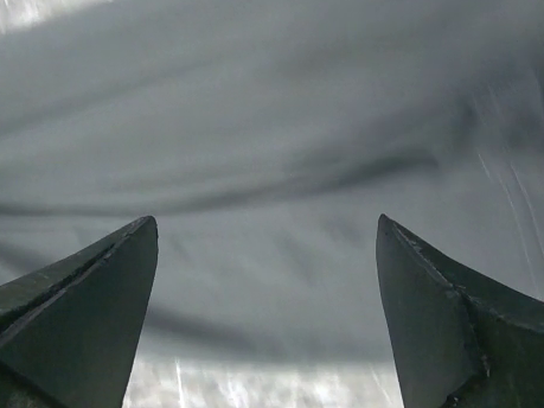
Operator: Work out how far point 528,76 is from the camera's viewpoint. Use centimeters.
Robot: about 17.4 cm
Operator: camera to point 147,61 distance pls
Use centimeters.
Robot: about 22.2 cm
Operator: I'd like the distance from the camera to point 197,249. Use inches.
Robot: about 10.1 in
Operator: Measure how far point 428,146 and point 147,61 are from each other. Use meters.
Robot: about 0.137 m
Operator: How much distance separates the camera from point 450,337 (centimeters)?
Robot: about 8.3 cm
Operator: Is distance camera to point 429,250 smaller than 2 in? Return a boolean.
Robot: false
